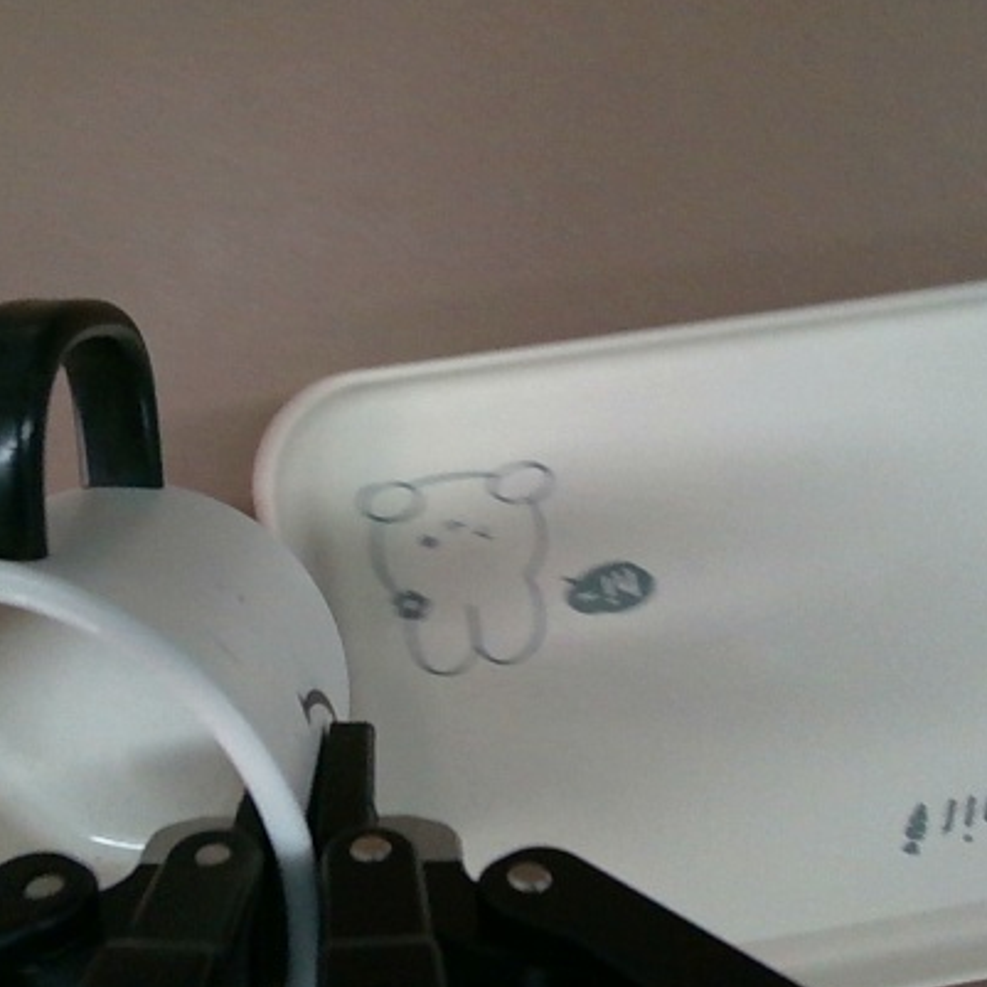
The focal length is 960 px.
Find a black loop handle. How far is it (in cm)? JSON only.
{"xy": [3, 360], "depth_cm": 11.7}
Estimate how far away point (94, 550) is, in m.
0.125
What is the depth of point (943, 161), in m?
0.304
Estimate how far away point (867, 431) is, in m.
0.302
